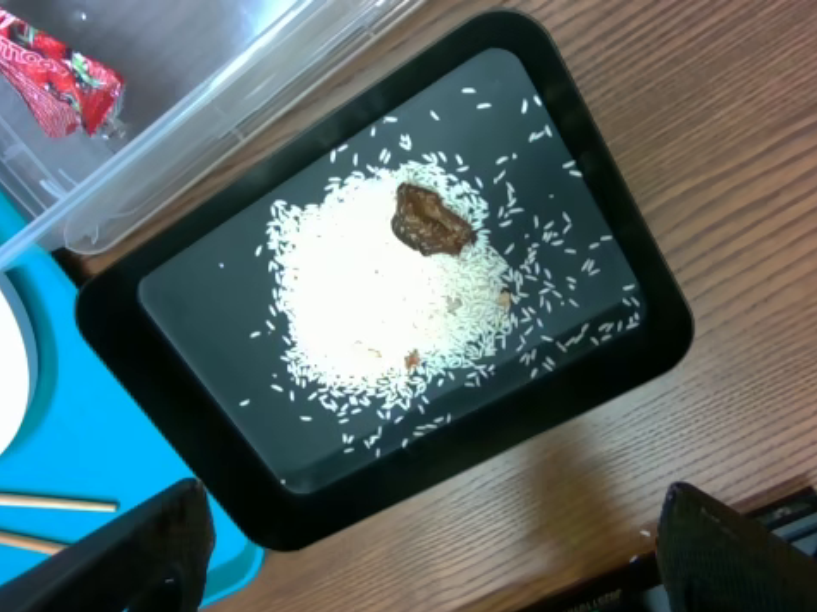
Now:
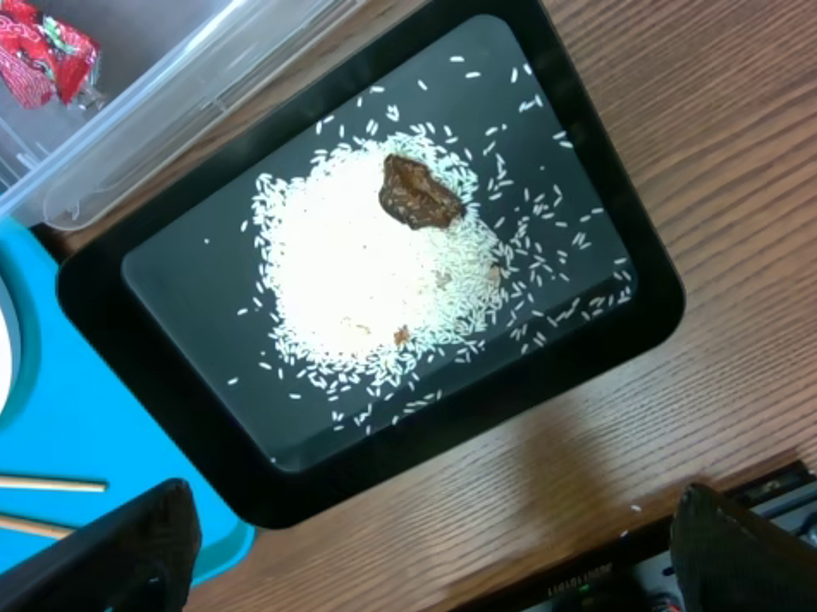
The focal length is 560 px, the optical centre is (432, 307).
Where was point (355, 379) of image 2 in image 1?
[365, 401]
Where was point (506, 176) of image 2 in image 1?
[516, 203]
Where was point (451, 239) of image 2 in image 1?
[462, 265]
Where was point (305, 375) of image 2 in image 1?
[316, 398]
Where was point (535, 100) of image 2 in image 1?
[545, 130]
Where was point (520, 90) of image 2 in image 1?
[530, 120]
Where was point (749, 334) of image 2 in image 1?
[757, 360]
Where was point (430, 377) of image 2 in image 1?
[440, 400]
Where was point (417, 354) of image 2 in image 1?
[427, 378]
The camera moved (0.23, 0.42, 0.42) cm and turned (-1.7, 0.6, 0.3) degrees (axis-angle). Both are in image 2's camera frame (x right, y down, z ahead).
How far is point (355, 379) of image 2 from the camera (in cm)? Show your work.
Match in image 1: (365, 401)
Lens distortion: small
Corrected for the turn = (365, 401) rotated by (1.7, -0.6, -0.3) degrees = (360, 384)
Parallax in x = 360 - 355 = 5 px, too small to triangulate
Depth by eye ≈ 32.8 cm
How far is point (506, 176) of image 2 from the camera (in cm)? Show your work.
Match in image 1: (516, 203)
Lens distortion: small
Corrected for the turn = (516, 203) rotated by (1.7, -0.6, -0.3) degrees = (510, 185)
Parallax in y = 185 - 176 = 9 px, too small to triangulate
Depth by eye ≈ 28.4 cm
